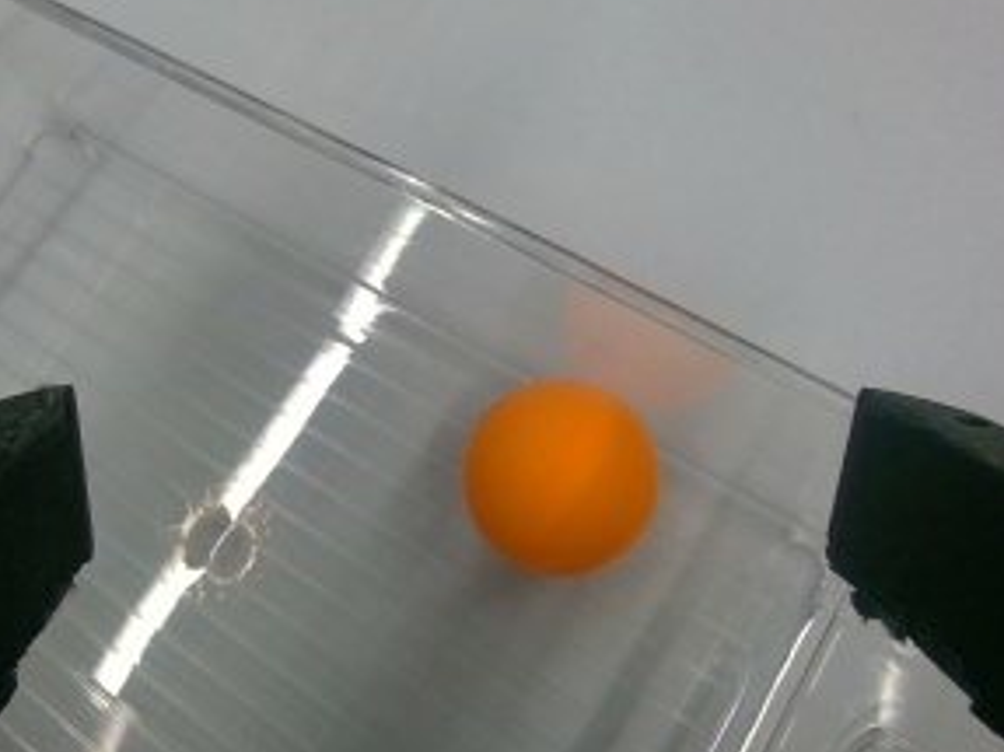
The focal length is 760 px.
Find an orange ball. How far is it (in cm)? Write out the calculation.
Pixel: (557, 459)
Opposite edges: (467, 477), (659, 477)
Span in pixels = 659 - 467 = 192 px
True span ≈ 4.0 cm
Distance from the camera = focal length · true span / span in pixels = 760 · 4.0 / 192 = 15.8 cm
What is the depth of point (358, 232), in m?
0.21
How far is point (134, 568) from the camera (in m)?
0.20
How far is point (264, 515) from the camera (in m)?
0.20
